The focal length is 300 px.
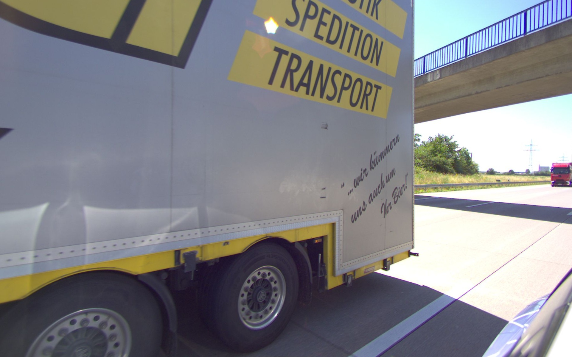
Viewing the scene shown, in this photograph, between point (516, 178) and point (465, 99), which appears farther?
point (516, 178)

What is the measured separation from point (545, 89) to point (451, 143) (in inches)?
1871

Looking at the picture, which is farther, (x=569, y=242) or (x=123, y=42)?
(x=569, y=242)

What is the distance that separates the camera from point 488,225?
879 cm

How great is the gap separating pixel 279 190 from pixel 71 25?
1694 millimetres

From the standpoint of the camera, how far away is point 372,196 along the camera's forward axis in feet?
11.3

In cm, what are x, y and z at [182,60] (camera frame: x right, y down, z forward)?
(-67, -74, 198)

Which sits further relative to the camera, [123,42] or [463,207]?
[463,207]

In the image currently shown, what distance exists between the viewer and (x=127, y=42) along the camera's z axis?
5.65ft

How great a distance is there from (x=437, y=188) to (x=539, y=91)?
1704 cm

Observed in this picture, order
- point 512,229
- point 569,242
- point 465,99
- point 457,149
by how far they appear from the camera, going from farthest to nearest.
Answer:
point 457,149 > point 465,99 > point 512,229 > point 569,242

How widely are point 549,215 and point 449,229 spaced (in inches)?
251

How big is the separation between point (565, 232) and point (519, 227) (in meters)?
0.97

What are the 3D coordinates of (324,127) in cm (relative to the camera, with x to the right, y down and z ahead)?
(42, -45, 290)

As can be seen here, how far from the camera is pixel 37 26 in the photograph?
4.85 ft

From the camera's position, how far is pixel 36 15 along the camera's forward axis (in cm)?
146

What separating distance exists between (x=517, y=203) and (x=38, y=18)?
19.9m

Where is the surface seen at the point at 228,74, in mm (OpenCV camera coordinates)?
(-400, -718, 2195)

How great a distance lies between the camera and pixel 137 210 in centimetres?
177

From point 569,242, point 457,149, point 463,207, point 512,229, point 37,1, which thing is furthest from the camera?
point 457,149

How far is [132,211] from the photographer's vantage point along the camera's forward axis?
174 cm

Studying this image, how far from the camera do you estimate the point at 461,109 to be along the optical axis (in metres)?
17.7

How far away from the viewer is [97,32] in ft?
5.37
